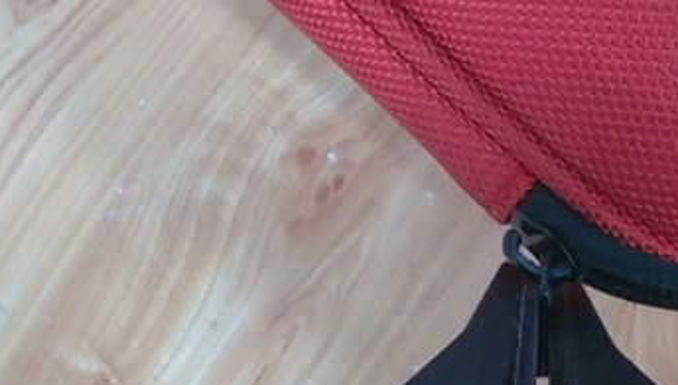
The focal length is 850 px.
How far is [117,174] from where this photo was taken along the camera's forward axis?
0.837 feet

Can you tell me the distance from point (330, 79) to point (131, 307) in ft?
0.282

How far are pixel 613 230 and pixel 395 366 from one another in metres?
0.123

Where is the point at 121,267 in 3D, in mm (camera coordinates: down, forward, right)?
(21, 257, -58)

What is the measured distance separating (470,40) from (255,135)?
0.126m

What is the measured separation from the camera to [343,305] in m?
0.231

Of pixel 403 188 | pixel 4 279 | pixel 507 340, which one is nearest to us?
pixel 507 340

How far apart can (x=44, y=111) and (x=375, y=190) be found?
3.92 inches

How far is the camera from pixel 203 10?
24.1cm

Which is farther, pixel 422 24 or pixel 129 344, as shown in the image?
pixel 129 344

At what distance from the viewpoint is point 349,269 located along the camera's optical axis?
0.755 ft

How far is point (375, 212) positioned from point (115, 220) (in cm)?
7.6

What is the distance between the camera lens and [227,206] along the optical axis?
243 mm

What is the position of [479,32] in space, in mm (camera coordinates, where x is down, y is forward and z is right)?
(-22, 117, 20)

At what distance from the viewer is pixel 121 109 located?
253mm

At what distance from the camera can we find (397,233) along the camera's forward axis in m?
0.224

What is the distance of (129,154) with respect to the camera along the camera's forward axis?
0.831ft

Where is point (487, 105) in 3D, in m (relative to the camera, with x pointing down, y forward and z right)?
(-0.012, 0.118, 0.021)

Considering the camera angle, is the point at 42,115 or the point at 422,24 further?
the point at 42,115

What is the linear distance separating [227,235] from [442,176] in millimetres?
62

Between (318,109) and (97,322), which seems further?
(97,322)

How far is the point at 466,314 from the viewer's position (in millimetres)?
218

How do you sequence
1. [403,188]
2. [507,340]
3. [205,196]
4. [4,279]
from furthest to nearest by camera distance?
[4,279] → [205,196] → [403,188] → [507,340]
